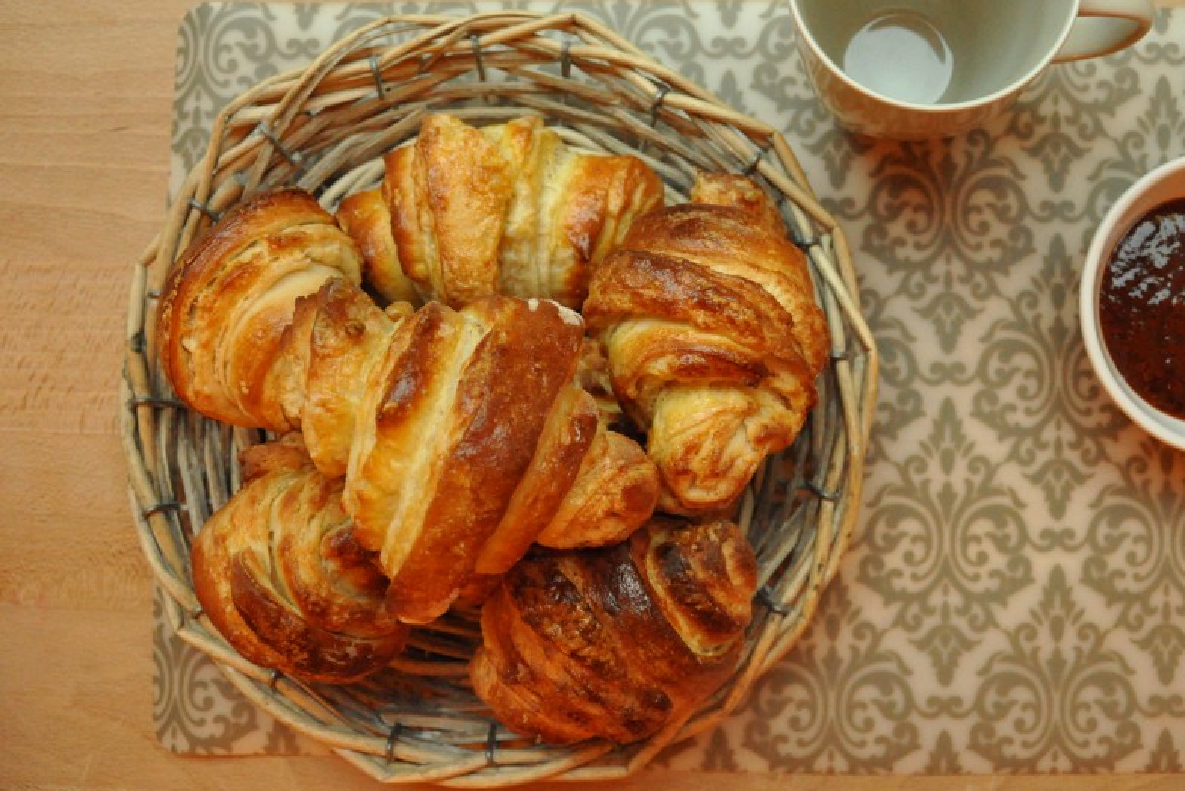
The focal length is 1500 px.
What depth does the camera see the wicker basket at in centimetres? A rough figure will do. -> ~55 centimetres
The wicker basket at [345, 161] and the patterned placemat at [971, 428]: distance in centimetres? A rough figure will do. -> ~25 centimetres
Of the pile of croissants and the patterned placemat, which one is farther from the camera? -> the patterned placemat
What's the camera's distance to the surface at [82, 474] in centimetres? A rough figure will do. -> ~57 centimetres
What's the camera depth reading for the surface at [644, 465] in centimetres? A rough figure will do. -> ~46 centimetres
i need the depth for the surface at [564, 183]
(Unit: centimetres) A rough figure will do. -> ~50 centimetres
